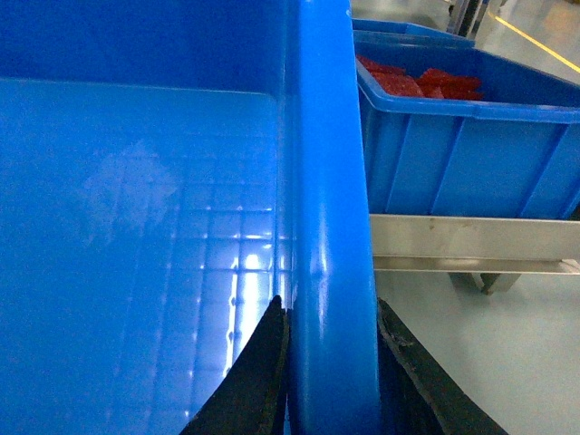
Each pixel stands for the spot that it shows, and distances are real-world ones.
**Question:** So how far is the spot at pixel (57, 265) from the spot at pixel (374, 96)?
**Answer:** Roughly 34.8 centimetres in a straight line.

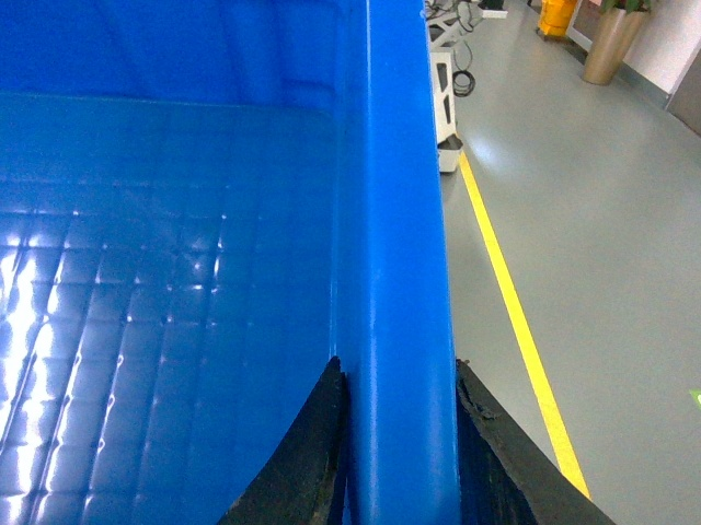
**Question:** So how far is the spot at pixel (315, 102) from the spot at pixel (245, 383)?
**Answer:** Roughly 17.9 centimetres in a straight line.

